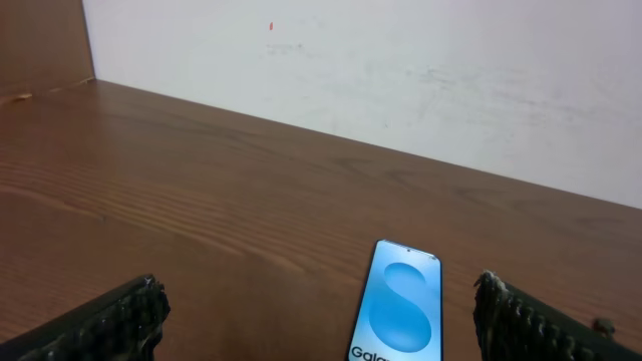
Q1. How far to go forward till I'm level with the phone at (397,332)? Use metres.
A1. 0.118 m.

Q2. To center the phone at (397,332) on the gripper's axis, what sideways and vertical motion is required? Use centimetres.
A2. Right by 6.3 cm, down by 16.2 cm.

